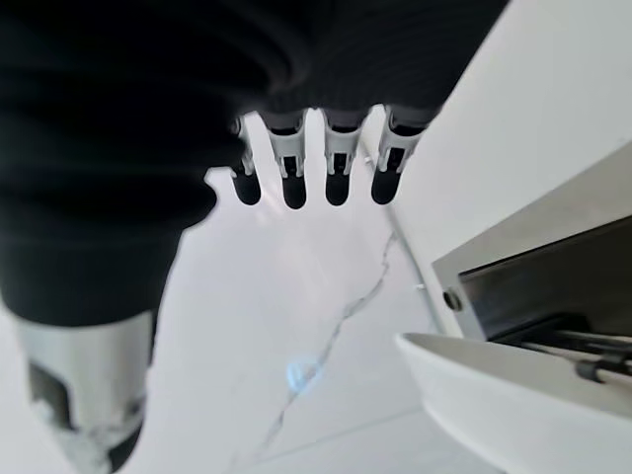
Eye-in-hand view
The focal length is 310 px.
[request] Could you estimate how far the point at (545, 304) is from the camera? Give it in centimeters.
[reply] 22.2cm
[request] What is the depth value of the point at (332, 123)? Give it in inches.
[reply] 5.2in
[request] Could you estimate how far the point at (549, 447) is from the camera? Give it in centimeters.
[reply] 8.5cm
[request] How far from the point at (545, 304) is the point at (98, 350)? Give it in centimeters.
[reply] 26.8cm
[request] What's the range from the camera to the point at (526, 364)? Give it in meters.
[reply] 0.172m
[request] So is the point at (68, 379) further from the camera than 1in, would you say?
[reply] yes
